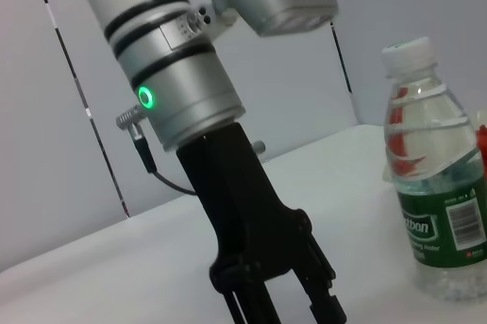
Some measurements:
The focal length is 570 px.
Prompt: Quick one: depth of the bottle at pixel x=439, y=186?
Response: around 14.6 inches

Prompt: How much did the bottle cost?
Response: Can't tell from the photo.

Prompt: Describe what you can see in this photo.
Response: A silver robot arm with a black gripper and a glowing green ring light reaches down over a white surface. To the right stands a clear plastic bottle with a green label, with something red partly visible behind it. Pale grey panels with dark gaps between them form the background.

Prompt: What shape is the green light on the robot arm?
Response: It is a ring.

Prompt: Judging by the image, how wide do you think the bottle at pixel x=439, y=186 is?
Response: around 2.3 inches

